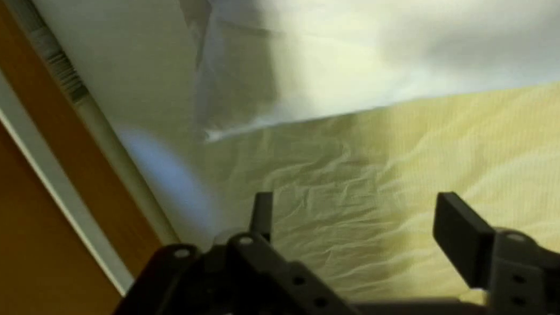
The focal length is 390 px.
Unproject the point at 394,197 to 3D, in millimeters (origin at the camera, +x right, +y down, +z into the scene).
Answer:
(290, 103, 990)

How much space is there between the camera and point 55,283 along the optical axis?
18.6 cm

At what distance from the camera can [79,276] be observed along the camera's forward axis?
0.636 ft

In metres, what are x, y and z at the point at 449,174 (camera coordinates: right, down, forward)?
(0.378, 0.038, 0.868)

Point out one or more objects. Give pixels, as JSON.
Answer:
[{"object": "large white pillow", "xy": [394, 61]}]

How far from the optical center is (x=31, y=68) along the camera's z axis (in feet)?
0.570

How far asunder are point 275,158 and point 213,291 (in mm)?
984

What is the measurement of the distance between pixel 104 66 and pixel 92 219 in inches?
42.92

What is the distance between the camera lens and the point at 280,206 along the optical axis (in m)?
1.224

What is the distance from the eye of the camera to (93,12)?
1.036 m

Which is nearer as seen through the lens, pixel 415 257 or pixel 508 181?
pixel 508 181

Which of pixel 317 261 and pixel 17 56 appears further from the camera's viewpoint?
pixel 317 261

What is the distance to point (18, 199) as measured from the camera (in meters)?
0.168

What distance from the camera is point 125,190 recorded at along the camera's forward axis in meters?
0.218

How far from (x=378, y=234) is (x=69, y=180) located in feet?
3.335

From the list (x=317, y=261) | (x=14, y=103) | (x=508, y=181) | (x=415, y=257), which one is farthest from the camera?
(x=317, y=261)

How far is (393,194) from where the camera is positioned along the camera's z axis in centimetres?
98.4

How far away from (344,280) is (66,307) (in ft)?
4.032
